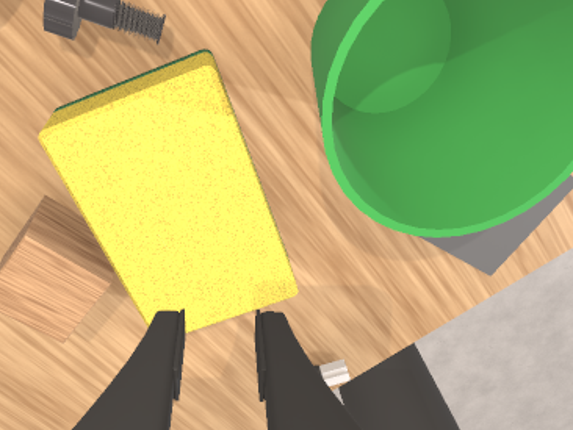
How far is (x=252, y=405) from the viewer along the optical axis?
13.55 inches

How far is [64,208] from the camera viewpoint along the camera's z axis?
265 millimetres

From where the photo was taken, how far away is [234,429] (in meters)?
0.351

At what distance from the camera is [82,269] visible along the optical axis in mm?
238

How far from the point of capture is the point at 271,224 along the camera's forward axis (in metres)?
0.252

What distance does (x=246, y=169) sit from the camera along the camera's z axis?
0.237 meters

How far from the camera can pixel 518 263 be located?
0.323 metres

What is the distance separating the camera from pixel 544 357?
1416 millimetres
